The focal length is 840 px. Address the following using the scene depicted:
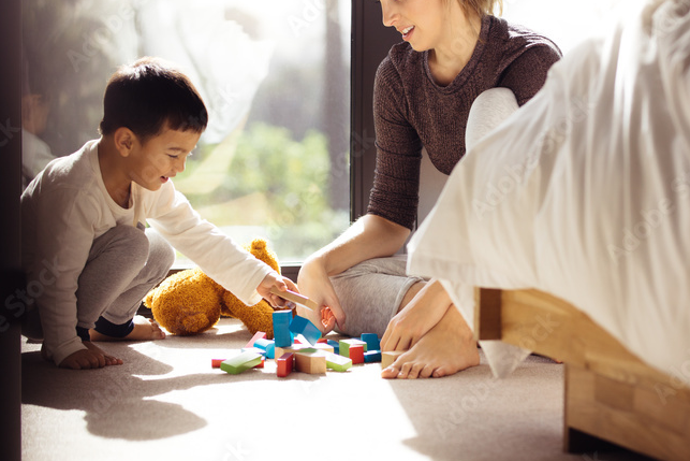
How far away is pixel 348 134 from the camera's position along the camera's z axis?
7.77ft

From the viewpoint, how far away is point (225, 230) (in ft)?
7.56

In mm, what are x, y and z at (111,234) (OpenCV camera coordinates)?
(-464, 7, 1709)

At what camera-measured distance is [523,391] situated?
1426 millimetres

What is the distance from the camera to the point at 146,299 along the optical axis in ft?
6.85

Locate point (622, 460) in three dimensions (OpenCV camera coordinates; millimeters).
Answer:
(366, 302, 1089)

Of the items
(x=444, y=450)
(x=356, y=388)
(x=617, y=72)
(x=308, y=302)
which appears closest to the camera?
(x=617, y=72)

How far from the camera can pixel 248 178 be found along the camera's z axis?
2314 mm

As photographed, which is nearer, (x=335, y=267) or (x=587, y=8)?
(x=335, y=267)

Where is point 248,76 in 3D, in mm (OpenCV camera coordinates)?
(-262, -419, 2288)

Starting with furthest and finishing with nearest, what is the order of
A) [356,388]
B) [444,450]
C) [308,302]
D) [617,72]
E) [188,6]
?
1. [188,6]
2. [308,302]
3. [356,388]
4. [444,450]
5. [617,72]

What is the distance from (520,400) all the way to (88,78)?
1401 millimetres

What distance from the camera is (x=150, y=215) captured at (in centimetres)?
179

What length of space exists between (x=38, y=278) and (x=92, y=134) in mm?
690

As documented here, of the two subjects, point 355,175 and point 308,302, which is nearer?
point 308,302

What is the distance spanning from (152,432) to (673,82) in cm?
85

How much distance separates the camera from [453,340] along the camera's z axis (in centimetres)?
159

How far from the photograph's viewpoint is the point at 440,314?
1602mm

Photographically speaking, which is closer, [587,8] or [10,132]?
[10,132]

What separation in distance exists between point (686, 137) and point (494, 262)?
0.31 m

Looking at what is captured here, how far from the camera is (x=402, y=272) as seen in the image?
194cm

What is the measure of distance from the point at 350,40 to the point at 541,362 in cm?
111

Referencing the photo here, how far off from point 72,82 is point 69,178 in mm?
614
